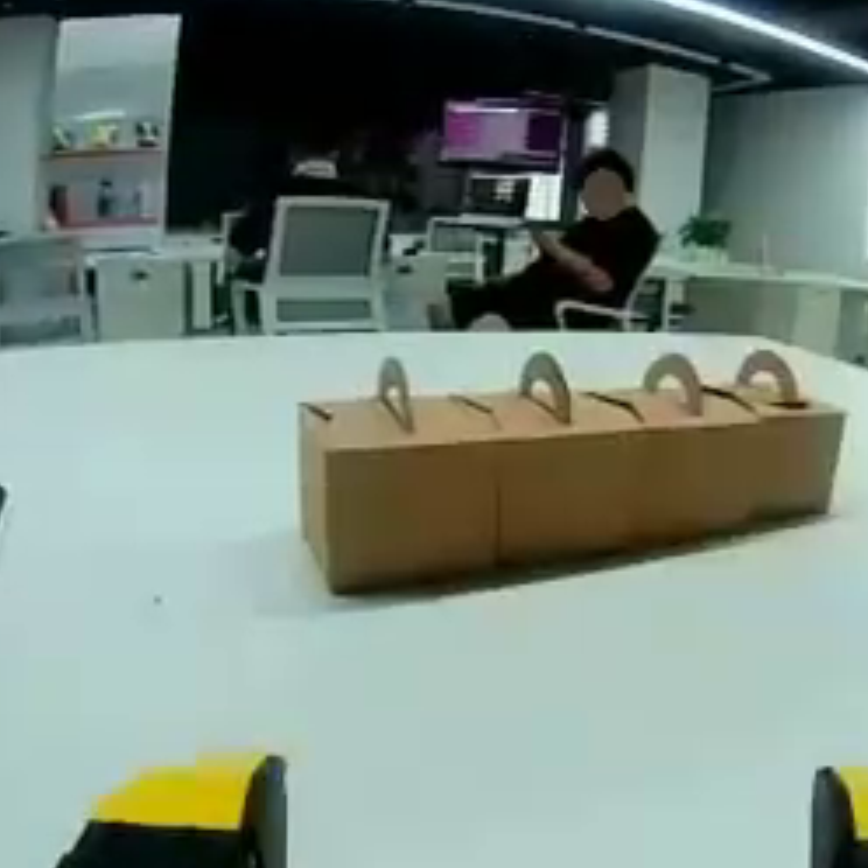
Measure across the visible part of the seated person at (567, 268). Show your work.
True span ≈ 39.7 cm
Edge pixels: (536, 238), (612, 311)
Span in pixels = √((612 - 536)² + (311 - 238)²) = 105 px
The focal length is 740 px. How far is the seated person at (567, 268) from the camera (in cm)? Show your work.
Distance = focal length · true span / span in pixels = 740 · 39.7 / 105 = 279.8 cm
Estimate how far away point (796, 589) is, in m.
0.427
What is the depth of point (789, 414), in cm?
50.5
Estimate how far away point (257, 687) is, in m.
0.299
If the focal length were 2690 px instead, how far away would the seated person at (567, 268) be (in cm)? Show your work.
Distance = focal length · true span / span in pixels = 2690 · 39.7 / 105 = 1017.1 cm
